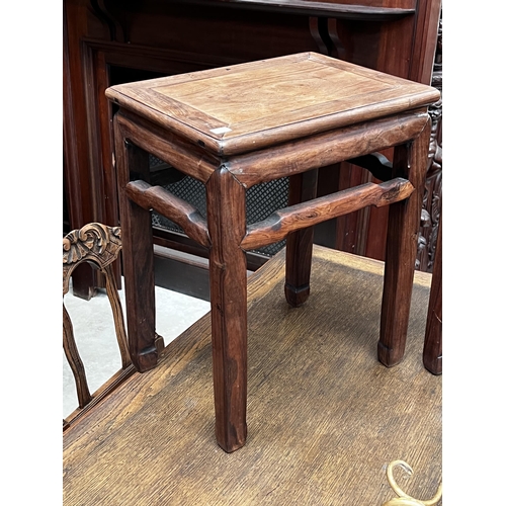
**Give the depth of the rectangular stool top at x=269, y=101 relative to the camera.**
about 148.3 centimeters

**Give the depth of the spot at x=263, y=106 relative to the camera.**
about 146.1 centimeters

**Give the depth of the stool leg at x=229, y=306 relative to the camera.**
about 145.7 centimeters

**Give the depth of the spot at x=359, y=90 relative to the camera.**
about 154.6 centimeters

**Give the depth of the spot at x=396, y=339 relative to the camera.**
about 174.4 centimeters

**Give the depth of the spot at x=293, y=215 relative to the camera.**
about 145.5 centimeters

